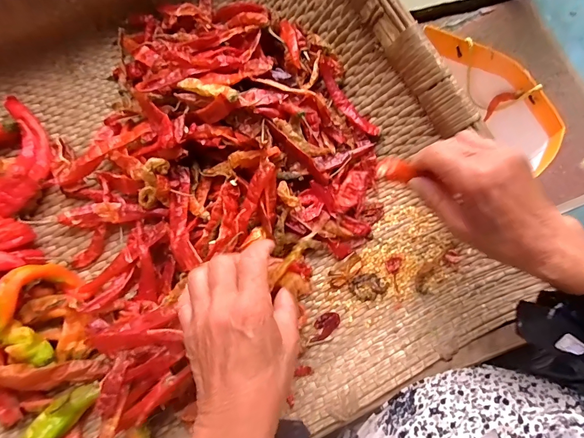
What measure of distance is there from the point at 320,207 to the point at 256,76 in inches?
6.25

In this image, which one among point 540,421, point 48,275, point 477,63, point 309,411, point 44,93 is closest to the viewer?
point 540,421

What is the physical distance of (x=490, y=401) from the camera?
0.283m

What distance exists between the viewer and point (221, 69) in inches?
15.06

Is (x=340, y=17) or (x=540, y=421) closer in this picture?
(x=540, y=421)

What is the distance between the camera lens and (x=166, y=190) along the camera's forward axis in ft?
1.222

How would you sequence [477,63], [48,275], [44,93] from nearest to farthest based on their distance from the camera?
1. [48,275]
2. [44,93]
3. [477,63]

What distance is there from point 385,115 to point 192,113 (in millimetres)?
211

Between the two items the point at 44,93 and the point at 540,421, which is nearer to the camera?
the point at 540,421

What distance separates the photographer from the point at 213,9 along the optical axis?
466 millimetres

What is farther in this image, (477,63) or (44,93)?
(477,63)

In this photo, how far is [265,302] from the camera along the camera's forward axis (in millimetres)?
258

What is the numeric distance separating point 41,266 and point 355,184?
12.63 inches

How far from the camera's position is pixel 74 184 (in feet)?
1.352

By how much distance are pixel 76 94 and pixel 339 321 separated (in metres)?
0.416

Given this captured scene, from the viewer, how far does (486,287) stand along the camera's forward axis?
0.347 m

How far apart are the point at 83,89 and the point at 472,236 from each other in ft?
1.562

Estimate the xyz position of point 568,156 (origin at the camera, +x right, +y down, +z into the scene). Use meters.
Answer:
(0.668, -0.152, 0.752)

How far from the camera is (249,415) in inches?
8.99

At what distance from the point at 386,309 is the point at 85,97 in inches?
17.17

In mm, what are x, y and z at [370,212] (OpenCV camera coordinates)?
(90, -8, 382)

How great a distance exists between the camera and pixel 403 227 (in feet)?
1.242

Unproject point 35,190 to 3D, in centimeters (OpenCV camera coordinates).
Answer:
(-26.6, -3.2, 40.5)
